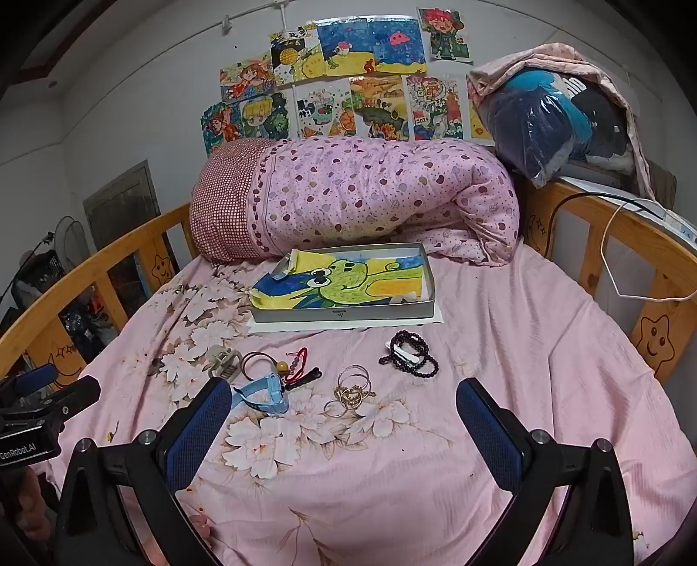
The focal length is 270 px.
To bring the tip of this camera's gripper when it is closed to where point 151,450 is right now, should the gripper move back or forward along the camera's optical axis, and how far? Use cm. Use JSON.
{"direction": "back", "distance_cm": 7.3}

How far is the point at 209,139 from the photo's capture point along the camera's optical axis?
3.724ft

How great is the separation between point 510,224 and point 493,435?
591 mm

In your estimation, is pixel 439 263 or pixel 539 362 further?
pixel 439 263

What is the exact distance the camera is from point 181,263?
5.268ft

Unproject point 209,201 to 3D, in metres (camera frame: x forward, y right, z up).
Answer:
(0.699, -0.409, 0.311)

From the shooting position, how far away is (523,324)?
374 millimetres

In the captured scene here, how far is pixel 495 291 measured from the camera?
0.466 m

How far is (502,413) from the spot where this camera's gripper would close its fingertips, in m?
0.076

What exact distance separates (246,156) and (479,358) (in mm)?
829

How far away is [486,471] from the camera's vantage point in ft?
0.697

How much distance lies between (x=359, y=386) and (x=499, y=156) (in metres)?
0.664

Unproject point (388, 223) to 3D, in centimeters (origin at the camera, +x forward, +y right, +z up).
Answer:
(61.1, 10.6, 19.0)

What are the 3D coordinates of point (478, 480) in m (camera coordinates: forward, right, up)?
(0.207, 0.140, -0.184)

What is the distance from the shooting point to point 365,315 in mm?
467

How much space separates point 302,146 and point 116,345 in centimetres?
74.7

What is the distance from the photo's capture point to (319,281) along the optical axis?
61.7 centimetres

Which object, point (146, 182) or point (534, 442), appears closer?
point (534, 442)

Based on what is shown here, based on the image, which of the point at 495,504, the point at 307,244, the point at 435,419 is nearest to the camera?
the point at 495,504

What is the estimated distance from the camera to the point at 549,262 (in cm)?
48.6

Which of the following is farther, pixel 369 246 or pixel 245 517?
pixel 369 246

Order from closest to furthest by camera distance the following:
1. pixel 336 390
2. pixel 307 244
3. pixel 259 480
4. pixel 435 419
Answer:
pixel 259 480 < pixel 435 419 < pixel 336 390 < pixel 307 244

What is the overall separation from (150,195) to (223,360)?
1621mm

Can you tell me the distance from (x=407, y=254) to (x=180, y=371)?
0.566 meters

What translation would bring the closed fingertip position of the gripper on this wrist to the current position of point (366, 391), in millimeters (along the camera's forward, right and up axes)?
(221, 30, -83)

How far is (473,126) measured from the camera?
1.027 metres

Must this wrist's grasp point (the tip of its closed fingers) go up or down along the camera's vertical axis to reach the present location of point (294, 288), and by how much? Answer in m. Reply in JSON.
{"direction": "up", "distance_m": 0.070}
